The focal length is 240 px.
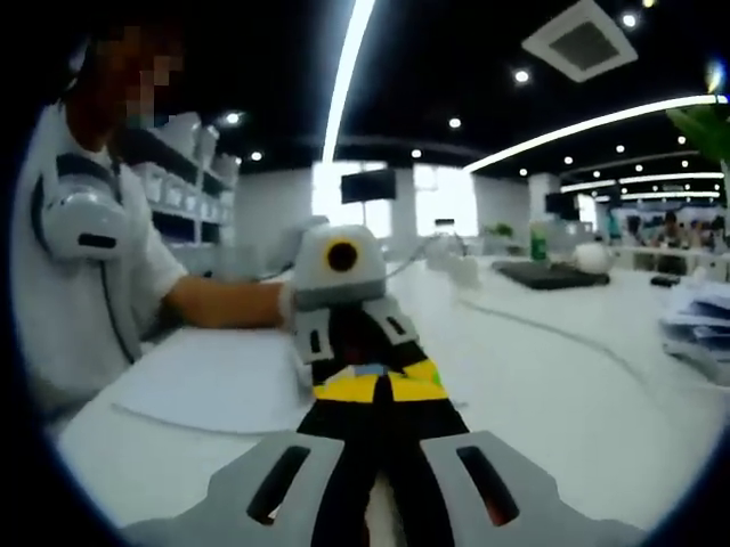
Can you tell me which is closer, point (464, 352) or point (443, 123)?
point (464, 352)

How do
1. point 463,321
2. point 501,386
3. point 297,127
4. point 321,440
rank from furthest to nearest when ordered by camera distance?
1. point 297,127
2. point 463,321
3. point 501,386
4. point 321,440

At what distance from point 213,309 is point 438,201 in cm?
496.3

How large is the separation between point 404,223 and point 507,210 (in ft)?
8.357

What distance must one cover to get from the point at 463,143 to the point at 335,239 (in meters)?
4.941

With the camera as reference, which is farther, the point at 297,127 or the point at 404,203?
the point at 404,203

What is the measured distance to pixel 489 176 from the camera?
4.909 meters

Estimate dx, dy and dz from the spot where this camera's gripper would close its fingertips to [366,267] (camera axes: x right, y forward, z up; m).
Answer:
(-0.021, 0.064, 0.054)

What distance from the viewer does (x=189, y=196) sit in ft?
5.616

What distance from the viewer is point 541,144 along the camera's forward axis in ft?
11.312

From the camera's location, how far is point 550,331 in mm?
251

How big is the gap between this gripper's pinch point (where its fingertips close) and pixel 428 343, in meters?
0.122

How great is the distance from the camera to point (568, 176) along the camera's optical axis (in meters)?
4.041

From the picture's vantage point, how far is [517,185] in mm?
4984

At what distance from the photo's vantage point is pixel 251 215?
410.6 centimetres

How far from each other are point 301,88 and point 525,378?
3.503 metres

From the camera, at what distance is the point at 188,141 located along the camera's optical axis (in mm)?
1496

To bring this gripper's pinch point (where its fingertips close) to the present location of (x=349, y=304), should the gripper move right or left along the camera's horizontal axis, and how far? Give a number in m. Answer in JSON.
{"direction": "left", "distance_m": 0.036}

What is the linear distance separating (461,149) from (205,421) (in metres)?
5.098

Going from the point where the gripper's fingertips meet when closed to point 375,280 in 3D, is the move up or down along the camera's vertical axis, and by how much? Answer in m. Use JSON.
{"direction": "up", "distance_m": 0.043}

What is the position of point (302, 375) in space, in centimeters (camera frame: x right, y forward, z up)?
(-6.0, 17.2, -8.7)

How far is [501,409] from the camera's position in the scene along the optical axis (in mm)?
129

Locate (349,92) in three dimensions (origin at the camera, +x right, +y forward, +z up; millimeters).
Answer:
(-411, 2773, 2438)

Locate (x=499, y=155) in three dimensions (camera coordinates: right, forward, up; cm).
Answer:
(252.0, 427.0, 231.5)

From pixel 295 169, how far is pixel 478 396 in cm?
481.3

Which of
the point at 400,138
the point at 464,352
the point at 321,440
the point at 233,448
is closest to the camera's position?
the point at 321,440

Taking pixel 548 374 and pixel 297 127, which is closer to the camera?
pixel 548 374
